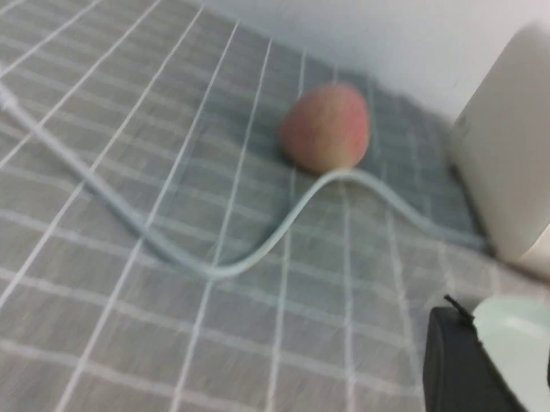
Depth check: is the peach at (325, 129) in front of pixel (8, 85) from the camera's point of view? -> No
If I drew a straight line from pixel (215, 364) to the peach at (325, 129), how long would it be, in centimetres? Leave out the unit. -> 23.0
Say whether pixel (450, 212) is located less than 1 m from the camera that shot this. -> Yes
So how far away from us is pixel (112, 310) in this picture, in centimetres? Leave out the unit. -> 26.9
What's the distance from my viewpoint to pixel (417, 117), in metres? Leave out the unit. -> 0.686
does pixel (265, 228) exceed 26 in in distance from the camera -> No
